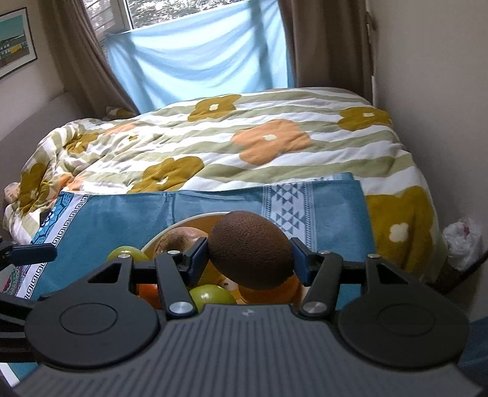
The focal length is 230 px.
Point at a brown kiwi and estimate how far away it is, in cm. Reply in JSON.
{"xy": [249, 250], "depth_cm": 12.1}
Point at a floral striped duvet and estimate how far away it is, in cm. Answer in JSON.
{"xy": [226, 142], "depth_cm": 84.5}
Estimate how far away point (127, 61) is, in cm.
136.8
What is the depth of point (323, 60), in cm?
114.0
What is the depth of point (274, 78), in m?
1.428
